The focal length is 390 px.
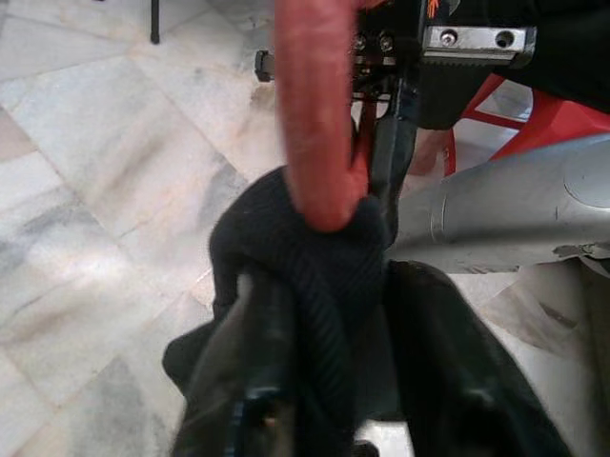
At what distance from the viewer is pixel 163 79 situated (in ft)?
3.376

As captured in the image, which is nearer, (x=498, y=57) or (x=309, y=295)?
(x=309, y=295)

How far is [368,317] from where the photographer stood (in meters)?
0.083

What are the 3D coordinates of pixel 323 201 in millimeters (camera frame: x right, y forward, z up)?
(3, 70, 5)

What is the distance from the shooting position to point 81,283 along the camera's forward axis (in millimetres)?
802

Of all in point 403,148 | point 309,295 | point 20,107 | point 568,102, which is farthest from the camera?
point 20,107

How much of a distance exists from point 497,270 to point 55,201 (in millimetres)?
903

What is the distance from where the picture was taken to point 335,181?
0.222ft

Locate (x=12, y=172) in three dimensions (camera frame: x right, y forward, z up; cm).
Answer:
(-67.0, 86.9, 13.0)

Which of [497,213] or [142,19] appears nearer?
[497,213]

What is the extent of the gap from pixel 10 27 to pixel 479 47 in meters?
1.294

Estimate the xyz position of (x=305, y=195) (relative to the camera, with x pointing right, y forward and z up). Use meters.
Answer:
(-0.001, 0.070, 0.006)

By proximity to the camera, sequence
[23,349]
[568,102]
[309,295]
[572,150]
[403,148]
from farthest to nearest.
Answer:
[23,349]
[568,102]
[572,150]
[403,148]
[309,295]

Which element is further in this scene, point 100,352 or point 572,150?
point 100,352

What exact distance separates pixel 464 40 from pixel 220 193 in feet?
2.739

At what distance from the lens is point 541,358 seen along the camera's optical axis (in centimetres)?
92.1

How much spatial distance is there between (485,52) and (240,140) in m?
0.907

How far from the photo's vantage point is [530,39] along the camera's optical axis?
0.142 m

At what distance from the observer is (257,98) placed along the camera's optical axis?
106.8 cm

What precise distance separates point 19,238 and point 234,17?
0.846 meters

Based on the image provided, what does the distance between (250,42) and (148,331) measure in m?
0.857

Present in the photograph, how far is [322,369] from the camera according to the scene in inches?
2.74

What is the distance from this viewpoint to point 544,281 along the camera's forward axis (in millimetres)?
1012
